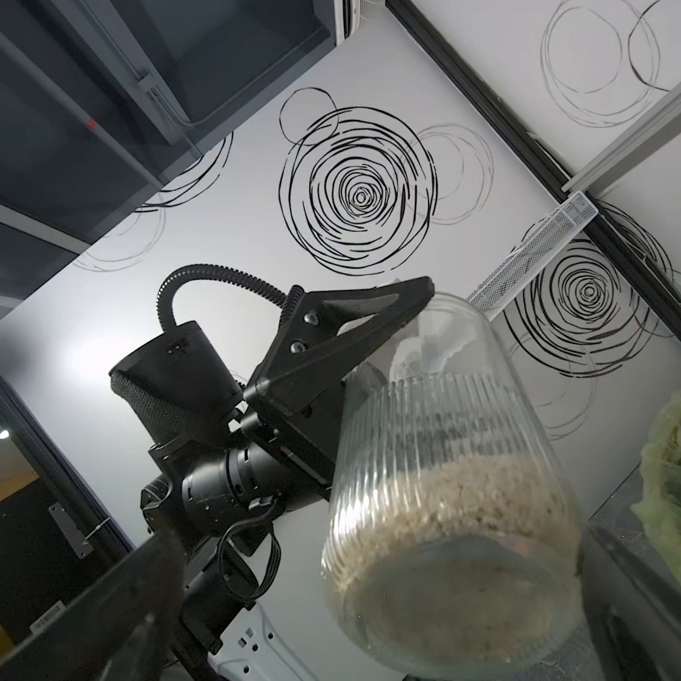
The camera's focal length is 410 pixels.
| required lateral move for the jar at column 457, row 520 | Right. |
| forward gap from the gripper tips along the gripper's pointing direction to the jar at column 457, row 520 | 0.5 cm. |
